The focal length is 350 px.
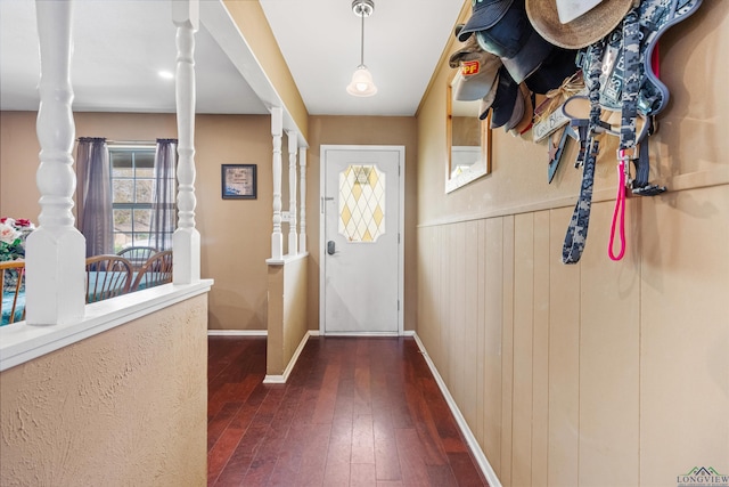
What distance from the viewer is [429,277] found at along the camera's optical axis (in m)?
3.04

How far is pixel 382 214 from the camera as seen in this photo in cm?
381

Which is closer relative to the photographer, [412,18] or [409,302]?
[412,18]

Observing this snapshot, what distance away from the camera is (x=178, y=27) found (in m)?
1.22

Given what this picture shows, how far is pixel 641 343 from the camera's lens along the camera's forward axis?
0.75 meters

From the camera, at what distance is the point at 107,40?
240cm

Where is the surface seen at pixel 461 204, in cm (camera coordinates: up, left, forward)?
(23, -59, 210)

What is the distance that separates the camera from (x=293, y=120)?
2.92 meters

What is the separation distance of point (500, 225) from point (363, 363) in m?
1.91

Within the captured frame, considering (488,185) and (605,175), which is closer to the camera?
(605,175)

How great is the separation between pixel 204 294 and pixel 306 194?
8.33 ft

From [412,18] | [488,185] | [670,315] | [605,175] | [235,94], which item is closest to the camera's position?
[670,315]

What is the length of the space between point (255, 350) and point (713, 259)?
11.0 feet

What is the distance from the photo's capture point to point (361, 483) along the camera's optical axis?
1533mm

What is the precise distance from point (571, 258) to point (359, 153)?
10.5 ft

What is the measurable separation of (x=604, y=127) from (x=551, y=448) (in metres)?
0.96

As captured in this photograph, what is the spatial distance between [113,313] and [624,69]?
119 centimetres

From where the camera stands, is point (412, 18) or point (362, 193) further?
point (362, 193)

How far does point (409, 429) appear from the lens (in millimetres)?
1944

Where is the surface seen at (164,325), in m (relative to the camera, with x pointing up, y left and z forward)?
(-0.25, 0.61, 1.06)

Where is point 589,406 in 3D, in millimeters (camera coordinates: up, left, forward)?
(-429, -593, 917)

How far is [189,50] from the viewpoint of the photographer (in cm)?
121

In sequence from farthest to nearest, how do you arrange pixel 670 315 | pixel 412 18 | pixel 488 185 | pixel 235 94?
pixel 235 94 → pixel 412 18 → pixel 488 185 → pixel 670 315
